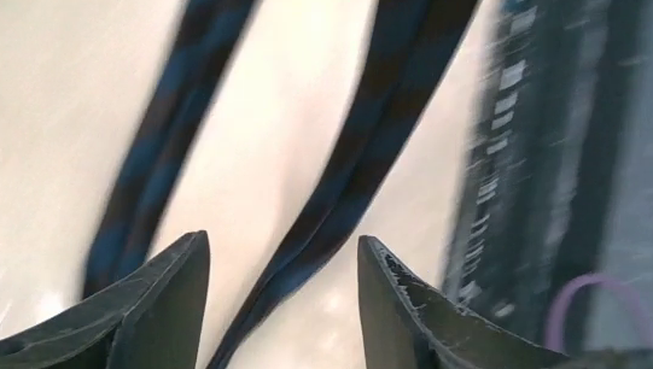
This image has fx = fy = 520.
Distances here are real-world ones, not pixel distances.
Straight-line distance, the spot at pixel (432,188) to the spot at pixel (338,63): 11.3 cm.
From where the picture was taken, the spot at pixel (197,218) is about 33.7 cm away.
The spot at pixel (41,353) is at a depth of 6.8 cm.
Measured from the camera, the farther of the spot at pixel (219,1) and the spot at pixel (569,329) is the spot at pixel (569,329).
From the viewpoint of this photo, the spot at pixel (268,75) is 35.0 cm away.
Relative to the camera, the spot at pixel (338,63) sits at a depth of 36.3 cm.
